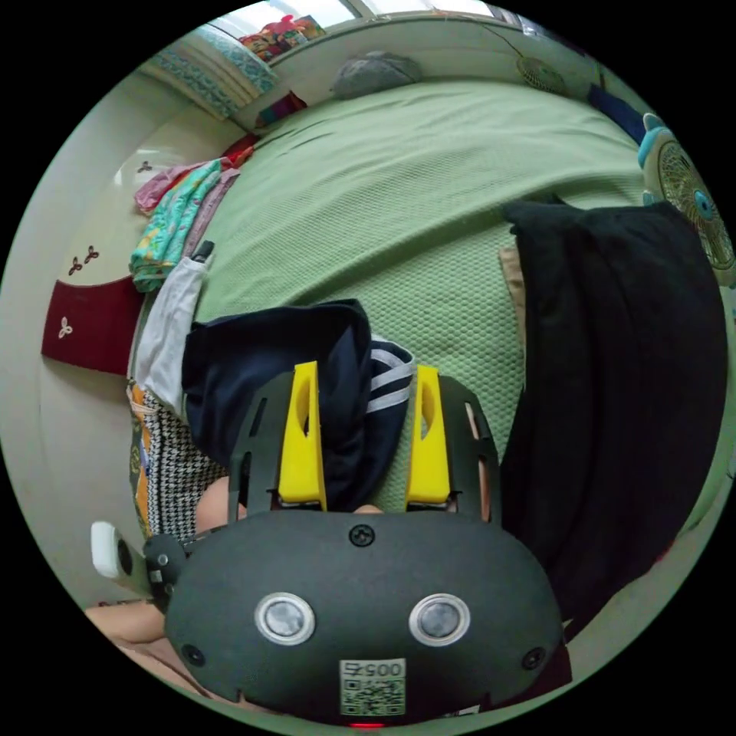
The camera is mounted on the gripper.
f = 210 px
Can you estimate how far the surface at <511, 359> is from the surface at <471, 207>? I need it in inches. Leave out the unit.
7.0
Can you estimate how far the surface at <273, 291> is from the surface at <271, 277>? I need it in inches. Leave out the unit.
1.2
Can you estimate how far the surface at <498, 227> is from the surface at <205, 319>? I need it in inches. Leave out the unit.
21.1
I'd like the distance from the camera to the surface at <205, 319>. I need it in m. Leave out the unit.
0.371
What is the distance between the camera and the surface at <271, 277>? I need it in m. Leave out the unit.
0.311
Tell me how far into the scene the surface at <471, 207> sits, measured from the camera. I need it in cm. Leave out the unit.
18.4
